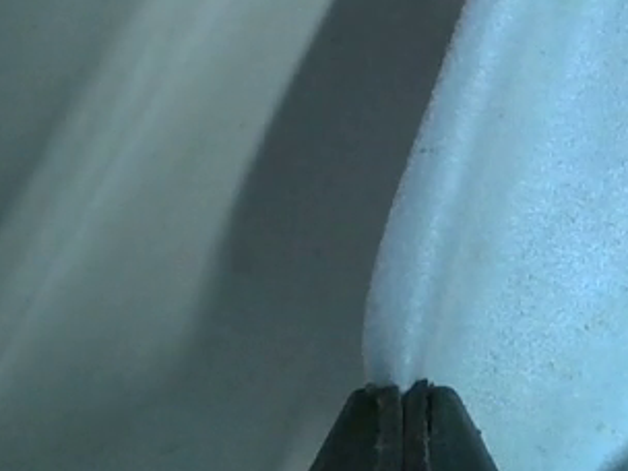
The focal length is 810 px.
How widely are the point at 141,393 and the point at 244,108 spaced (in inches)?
1.98

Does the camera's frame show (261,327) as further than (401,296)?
Yes

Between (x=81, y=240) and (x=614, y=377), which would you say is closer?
(x=614, y=377)

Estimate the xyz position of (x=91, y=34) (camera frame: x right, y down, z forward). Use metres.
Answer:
(-0.038, -0.035, 0.139)

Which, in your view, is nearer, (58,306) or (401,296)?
(401,296)

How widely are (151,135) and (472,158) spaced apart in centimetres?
6.1

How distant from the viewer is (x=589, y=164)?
11.3cm

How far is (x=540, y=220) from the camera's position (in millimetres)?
111

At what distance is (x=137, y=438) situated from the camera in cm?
14.0

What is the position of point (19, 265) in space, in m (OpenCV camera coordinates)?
(-0.049, 0.005, 0.142)

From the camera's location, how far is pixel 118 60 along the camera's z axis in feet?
0.460

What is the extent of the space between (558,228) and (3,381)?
0.311 feet

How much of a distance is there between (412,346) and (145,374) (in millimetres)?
56

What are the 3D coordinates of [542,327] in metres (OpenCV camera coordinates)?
(0.032, 0.013, 0.113)

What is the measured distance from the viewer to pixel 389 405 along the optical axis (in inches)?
3.50

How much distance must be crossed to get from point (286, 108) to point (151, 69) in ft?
0.080

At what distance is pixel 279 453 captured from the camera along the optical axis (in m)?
0.137

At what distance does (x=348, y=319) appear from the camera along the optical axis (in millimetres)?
136

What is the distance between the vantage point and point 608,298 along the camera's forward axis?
11.4 cm

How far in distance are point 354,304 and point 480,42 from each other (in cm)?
5.2

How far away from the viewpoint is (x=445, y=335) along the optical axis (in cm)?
10.6
